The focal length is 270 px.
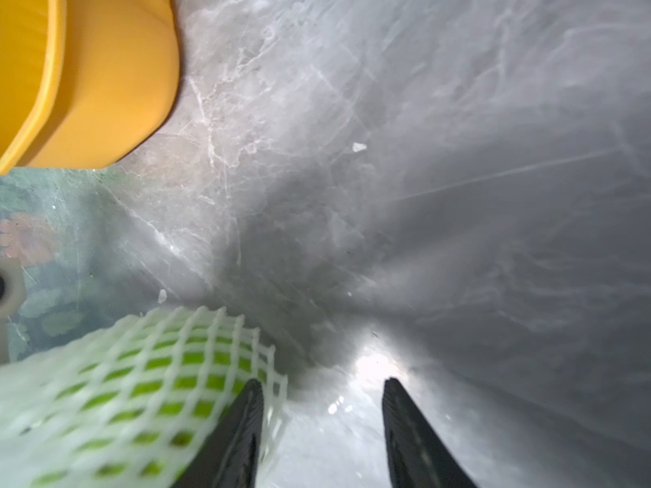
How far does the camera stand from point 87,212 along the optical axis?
0.252 meters

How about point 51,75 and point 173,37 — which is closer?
point 51,75

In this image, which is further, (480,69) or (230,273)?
(230,273)

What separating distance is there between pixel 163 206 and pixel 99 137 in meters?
0.052

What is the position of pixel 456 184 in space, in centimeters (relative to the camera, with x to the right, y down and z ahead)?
(4.8, -2.1, 10.2)

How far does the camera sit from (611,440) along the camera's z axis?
0.292ft

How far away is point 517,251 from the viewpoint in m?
0.096

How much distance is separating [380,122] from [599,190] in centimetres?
7.3

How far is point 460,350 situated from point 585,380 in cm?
3.5

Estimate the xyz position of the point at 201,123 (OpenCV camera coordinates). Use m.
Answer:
(-0.077, -0.070, 0.165)

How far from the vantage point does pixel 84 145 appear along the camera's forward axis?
16.5 centimetres

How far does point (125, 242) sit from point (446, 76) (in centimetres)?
24.9

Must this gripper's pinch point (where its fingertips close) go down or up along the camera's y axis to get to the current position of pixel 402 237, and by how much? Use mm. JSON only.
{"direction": "up", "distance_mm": 51}

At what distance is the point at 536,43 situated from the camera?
3.48 inches

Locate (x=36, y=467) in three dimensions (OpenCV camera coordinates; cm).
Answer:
(-7.9, 5.7, 7.3)

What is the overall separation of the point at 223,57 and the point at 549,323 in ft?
0.623

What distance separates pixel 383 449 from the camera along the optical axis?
125 millimetres

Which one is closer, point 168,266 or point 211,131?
point 211,131

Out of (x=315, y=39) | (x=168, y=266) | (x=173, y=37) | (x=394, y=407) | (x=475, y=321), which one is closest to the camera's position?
(x=394, y=407)

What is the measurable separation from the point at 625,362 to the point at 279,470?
161 mm

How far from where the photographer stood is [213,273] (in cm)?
17.1

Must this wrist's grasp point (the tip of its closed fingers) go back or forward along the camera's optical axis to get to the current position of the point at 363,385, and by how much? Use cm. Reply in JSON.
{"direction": "forward", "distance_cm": 3.1}

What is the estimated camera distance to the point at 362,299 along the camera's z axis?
4.88 inches

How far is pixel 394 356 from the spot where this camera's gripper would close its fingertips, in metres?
0.040

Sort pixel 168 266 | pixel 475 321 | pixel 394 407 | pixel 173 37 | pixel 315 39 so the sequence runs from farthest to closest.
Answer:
1. pixel 168 266
2. pixel 173 37
3. pixel 315 39
4. pixel 475 321
5. pixel 394 407

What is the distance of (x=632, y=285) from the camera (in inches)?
3.29

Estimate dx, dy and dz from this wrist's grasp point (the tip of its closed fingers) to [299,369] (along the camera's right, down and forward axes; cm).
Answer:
(-1.0, 1.3, 4.8)
